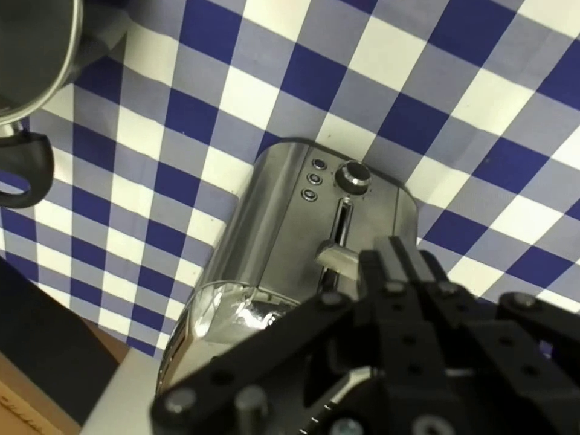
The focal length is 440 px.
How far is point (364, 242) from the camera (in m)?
0.317
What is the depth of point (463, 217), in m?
0.399
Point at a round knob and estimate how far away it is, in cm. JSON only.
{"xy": [351, 176], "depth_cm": 34.0}
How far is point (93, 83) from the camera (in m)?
0.391
